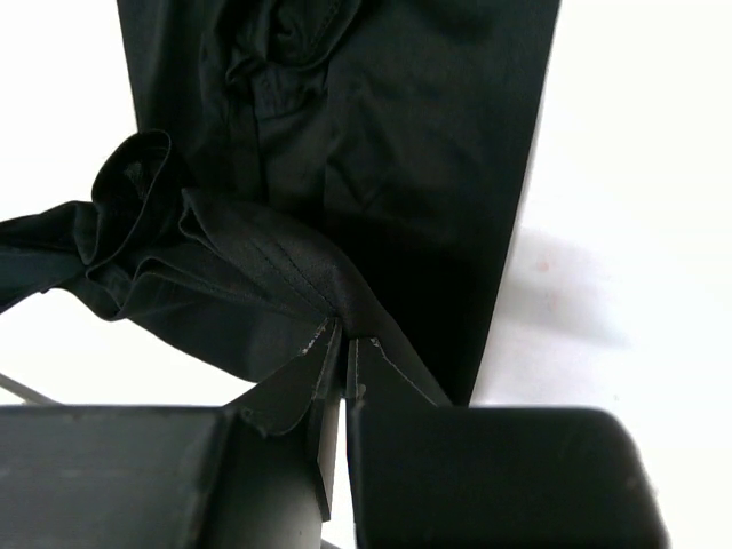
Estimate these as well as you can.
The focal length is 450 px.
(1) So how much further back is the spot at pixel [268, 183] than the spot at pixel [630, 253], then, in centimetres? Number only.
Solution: 7.0
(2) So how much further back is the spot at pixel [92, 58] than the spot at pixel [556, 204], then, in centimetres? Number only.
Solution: 8.1
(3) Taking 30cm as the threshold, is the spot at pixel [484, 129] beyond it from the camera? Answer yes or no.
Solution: no
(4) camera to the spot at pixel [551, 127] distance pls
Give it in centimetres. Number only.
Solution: 18.8
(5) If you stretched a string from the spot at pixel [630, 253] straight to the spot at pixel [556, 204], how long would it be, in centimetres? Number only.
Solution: 3.8
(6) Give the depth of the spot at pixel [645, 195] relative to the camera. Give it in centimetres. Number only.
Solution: 18.3
